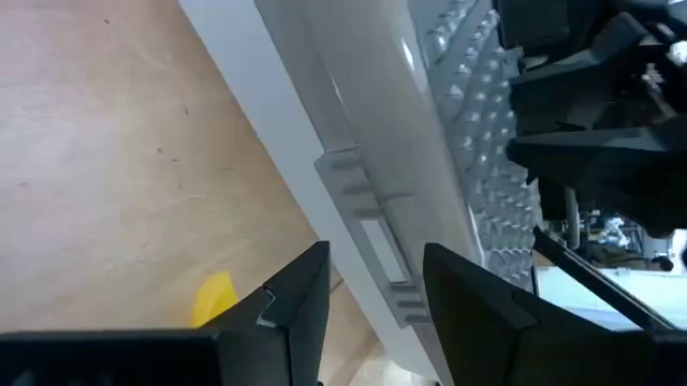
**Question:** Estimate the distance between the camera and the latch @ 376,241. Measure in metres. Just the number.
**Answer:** 0.129

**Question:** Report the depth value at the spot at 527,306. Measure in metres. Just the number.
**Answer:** 0.066

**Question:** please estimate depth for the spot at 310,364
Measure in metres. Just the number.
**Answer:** 0.077

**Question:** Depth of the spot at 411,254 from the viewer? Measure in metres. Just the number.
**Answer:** 0.127

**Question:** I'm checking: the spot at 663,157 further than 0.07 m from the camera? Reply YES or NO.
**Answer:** YES.

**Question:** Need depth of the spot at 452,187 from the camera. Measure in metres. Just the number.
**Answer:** 0.115

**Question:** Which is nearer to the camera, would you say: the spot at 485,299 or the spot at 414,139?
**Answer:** spot at 485,299

